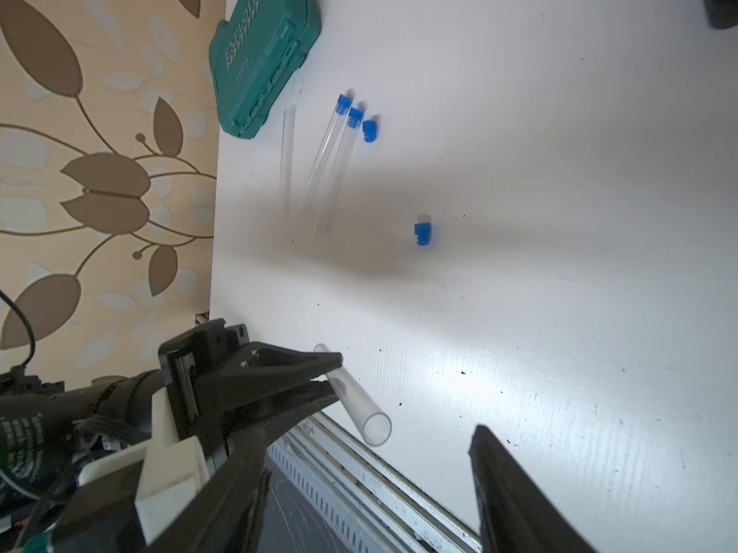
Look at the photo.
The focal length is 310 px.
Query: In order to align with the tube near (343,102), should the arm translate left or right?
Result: Left, judging by the image.
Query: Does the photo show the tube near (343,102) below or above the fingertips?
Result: The tube near (343,102) appears above the fingertips in the photo.
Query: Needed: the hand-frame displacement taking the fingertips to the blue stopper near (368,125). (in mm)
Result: Travel 5 mm to the right, 68 mm up and 332 mm forward.
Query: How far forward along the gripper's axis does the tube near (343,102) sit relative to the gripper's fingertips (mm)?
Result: 379 mm more.
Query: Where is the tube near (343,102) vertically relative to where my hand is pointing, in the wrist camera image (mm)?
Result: A correction of 90 mm up.
